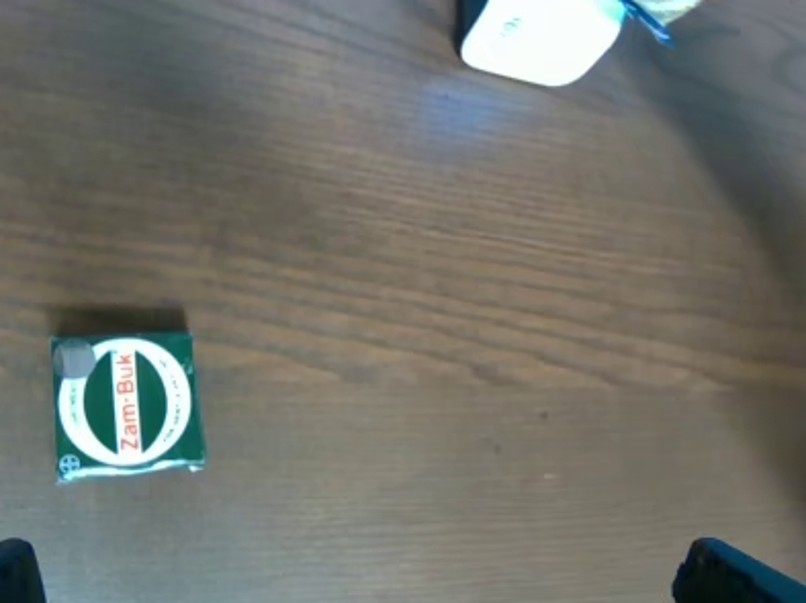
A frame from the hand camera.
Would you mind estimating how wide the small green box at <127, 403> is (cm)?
6.0 cm.
